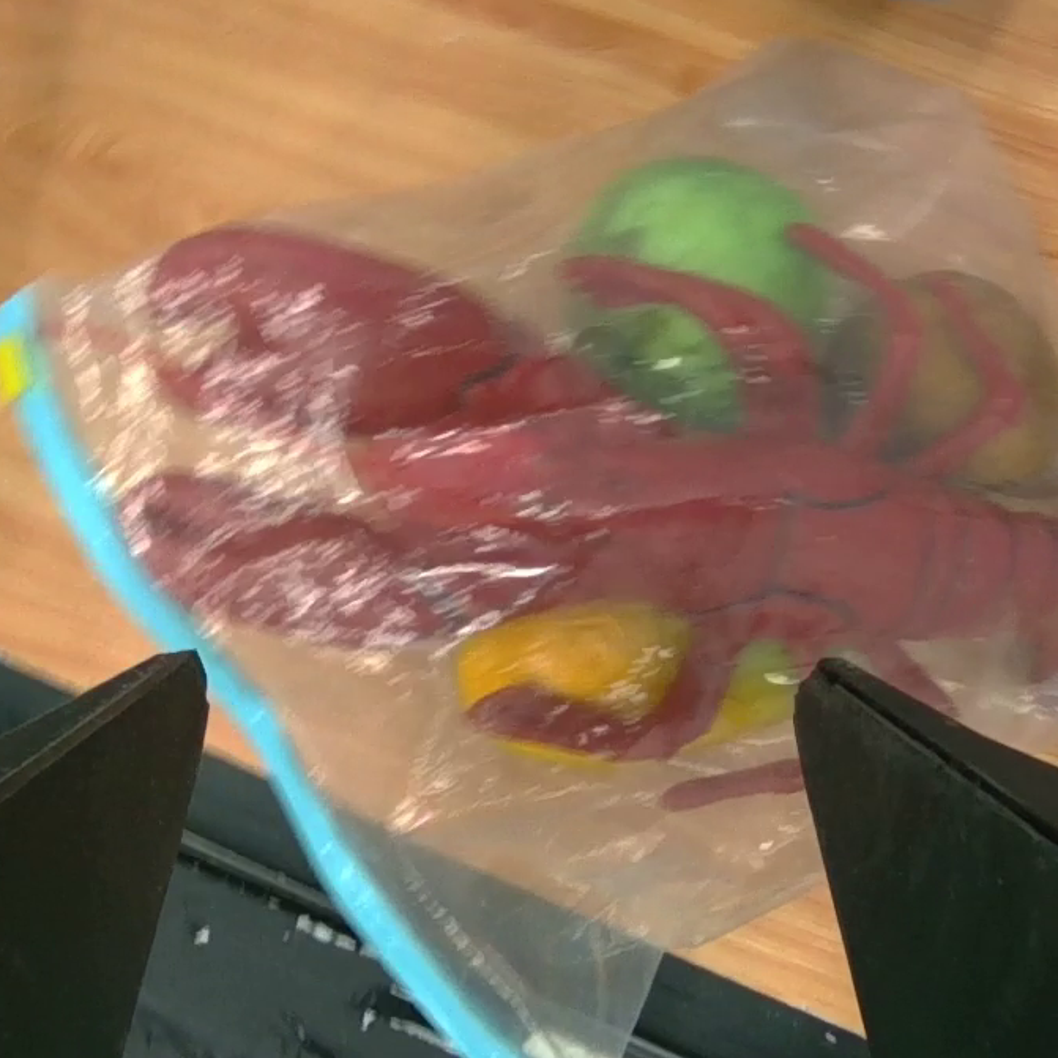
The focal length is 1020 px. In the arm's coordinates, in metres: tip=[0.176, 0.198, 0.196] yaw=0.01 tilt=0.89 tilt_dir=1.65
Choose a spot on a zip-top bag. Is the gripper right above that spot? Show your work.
Zip-top bag: pixel (544, 908)
Going straight down, the gripper lands at: (550, 619)
Offset right in the picture ≈ 0.000 m
Offset up in the picture ≈ -0.077 m
Picture right, in the arm's axes = (cos(yaw), sin(yaw)) = (cos(0.01), sin(0.01)) = (1.000, 0.010)
Picture up, in the arm's axes = (-sin(yaw), cos(yaw)) = (-0.010, 1.000)
Move = offset right × picture right + offset up × picture up = 0.000 × (1.000, 0.010) + (-0.077) × (-0.010, 1.000) = (0.001, -0.077) m
Target = tip + move = (0.176, 0.198) + (0.001, -0.077) = (0.177, 0.121) m
Length of the move = √(0.001² + (-0.077)²) = 0.077 m
Lined up (within 0.02 m)? 0.077 ≥ 0.02, so no
